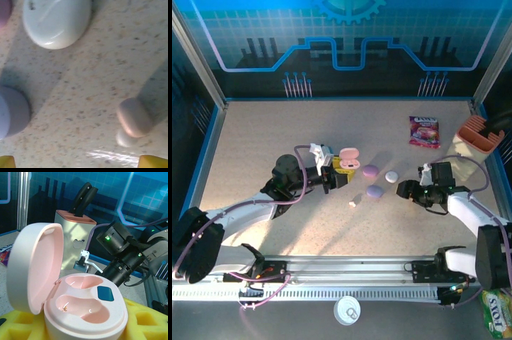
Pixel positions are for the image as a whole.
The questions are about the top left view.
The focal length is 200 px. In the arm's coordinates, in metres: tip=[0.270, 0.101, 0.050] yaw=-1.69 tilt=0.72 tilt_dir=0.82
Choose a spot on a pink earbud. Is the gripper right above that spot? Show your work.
Pink earbud: pixel (134, 119)
Where the gripper would land: (114, 142)
Error right in the picture ~ 0.017 m
Error up in the picture ~ 0.018 m
Picture right, in the arm's axes = (cos(yaw), sin(yaw)) = (cos(-1.69), sin(-1.69)) = (-0.119, -0.993)
Picture up, in the arm's axes = (-sin(yaw), cos(yaw)) = (0.993, -0.119)
Move = error right * picture right + error up * picture up = 0.017 * (-0.119, -0.993) + 0.018 * (0.993, -0.119) = (0.016, -0.019) m
Goal = tip + move = (0.270, 0.101) + (0.016, -0.019) = (0.286, 0.082) m
Distance to move = sqrt(0.016**2 + (-0.019)**2) = 0.025 m
Lined up (within 0.02 m)? 0.025 >= 0.02, so no
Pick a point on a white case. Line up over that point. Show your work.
White case: pixel (57, 8)
Where the gripper would land: (114, 142)
Error right in the picture ~ -0.025 m
Error up in the picture ~ 0.081 m
Picture right, in the arm's axes = (cos(yaw), sin(yaw)) = (cos(-1.69), sin(-1.69)) = (-0.119, -0.993)
Picture up, in the arm's axes = (-sin(yaw), cos(yaw)) = (0.993, -0.119)
Move = error right * picture right + error up * picture up = -0.025 * (-0.119, -0.993) + 0.081 * (0.993, -0.119) = (0.083, 0.015) m
Goal = tip + move = (0.270, 0.101) + (0.083, 0.015) = (0.353, 0.116) m
Distance to move = sqrt(0.083**2 + 0.015**2) = 0.084 m
Lined up before the move (within 0.02 m)? 0.084 >= 0.02, so no
